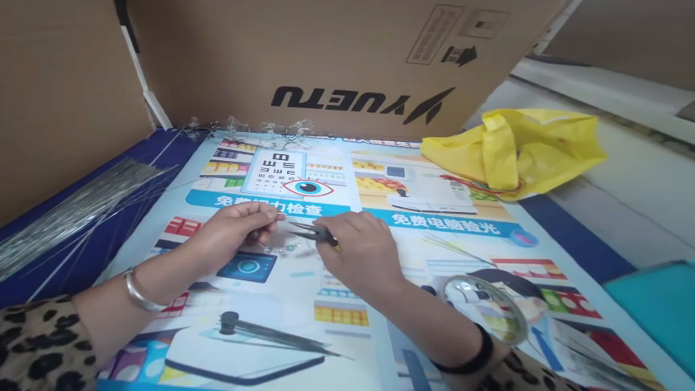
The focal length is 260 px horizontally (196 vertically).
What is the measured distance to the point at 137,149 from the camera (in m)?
0.40

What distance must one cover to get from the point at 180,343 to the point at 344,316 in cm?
16.0

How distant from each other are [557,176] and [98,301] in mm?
644

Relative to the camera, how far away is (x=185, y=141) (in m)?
0.46

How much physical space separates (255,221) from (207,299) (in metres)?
0.12

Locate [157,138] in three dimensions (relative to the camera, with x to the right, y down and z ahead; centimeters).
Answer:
(-38.3, -15.1, 44.4)

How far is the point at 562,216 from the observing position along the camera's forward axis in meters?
0.58

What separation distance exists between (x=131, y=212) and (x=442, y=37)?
0.60 metres

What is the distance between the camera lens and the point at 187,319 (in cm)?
24.9

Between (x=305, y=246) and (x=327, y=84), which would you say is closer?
(x=305, y=246)

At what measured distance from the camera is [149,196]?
334mm

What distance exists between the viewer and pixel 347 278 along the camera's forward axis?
0.28 m

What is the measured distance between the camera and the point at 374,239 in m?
0.28

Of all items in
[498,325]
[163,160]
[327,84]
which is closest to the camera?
[498,325]

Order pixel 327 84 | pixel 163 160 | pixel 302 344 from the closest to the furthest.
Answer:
pixel 302 344, pixel 163 160, pixel 327 84

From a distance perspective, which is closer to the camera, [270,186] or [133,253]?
[133,253]

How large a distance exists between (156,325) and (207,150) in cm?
36.2

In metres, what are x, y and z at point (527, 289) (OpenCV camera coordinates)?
(0.207, 0.145, 0.400)

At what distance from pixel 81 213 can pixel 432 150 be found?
62.5cm

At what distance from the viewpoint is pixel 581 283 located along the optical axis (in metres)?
0.44

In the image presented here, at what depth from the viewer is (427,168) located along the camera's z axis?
1.886 ft

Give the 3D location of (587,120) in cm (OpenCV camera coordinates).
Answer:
(37.8, -16.7, 50.7)
